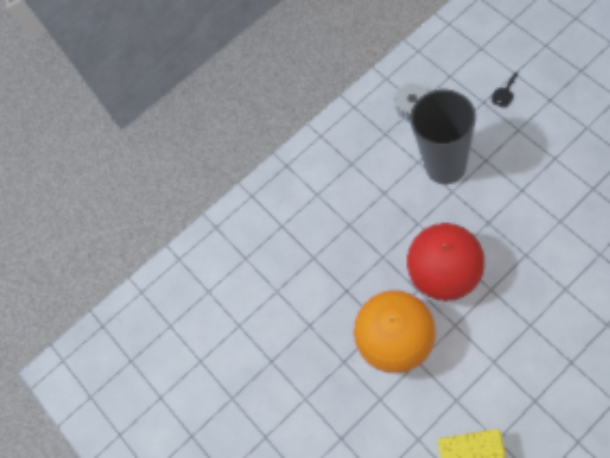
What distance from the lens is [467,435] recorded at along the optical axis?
807mm

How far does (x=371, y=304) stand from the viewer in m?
0.833

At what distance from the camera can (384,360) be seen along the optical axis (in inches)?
32.24

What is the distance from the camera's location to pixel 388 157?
0.968 m

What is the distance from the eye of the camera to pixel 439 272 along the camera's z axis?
2.731 feet

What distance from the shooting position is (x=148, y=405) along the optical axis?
0.905 metres

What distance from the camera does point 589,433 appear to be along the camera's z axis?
2.674ft
